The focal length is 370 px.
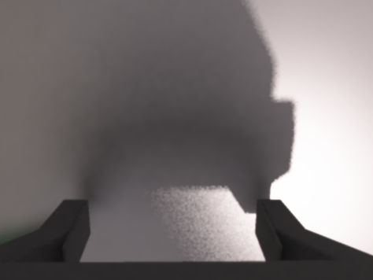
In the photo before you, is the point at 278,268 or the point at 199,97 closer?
the point at 278,268

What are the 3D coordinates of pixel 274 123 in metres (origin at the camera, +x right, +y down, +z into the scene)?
(0.027, -0.005, 0.111)

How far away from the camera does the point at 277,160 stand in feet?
0.377

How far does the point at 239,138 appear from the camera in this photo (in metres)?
0.112

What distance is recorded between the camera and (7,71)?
0.104 m

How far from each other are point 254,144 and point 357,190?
0.038 metres

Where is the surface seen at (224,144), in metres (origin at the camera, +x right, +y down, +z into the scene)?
(0.012, 0.002, 0.113)

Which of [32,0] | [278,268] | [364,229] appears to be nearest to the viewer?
[278,268]

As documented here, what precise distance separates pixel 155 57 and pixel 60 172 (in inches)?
1.85

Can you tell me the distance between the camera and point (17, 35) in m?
0.101

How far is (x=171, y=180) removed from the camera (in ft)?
0.383

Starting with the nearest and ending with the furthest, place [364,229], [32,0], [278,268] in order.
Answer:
1. [278,268]
2. [32,0]
3. [364,229]

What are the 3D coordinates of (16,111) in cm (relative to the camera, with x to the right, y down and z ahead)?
(-5.0, -0.9, 10.8)

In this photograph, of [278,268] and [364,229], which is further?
[364,229]

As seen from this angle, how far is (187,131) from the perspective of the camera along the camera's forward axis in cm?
11.1

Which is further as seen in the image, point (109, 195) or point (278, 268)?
point (109, 195)

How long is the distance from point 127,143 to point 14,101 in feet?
0.115

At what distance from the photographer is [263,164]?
0.378ft

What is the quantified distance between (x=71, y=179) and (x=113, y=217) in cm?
1.8

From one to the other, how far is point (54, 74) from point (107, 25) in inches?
0.82

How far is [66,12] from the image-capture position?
0.099 m

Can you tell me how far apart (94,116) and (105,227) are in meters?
0.038

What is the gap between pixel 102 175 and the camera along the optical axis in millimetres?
116
